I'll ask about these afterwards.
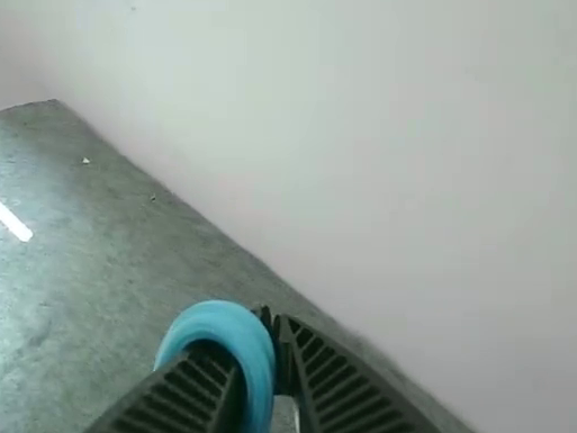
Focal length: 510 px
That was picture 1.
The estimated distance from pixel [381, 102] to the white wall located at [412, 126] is 3.2 centimeters.
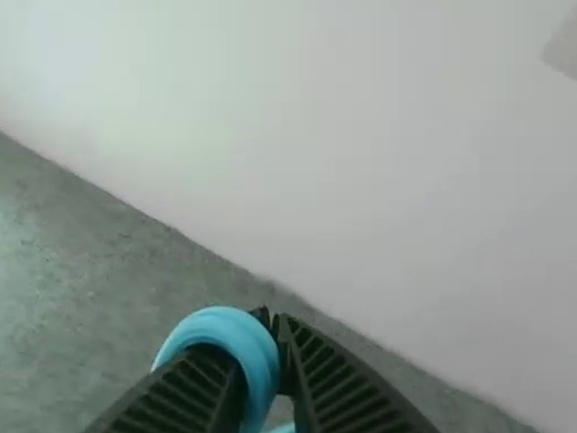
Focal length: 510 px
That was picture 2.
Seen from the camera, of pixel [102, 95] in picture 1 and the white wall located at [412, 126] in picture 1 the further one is pixel [102, 95] in picture 1.
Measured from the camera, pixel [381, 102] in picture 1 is 41.1 centimeters away.
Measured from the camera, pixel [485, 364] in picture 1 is 44.6 centimeters away.
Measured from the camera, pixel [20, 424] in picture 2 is 39.9 centimeters away.
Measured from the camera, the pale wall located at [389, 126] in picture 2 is 43.8 centimeters away.
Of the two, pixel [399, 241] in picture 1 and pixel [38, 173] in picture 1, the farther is pixel [38, 173] in picture 1.
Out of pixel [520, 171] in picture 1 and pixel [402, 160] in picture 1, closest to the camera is pixel [520, 171] in picture 1.
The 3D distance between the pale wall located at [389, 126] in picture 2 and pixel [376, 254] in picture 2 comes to 13.5 centimeters.
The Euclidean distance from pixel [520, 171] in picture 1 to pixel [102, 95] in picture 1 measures 48.9 centimeters.
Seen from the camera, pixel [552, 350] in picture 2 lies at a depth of 47.0 centimeters.
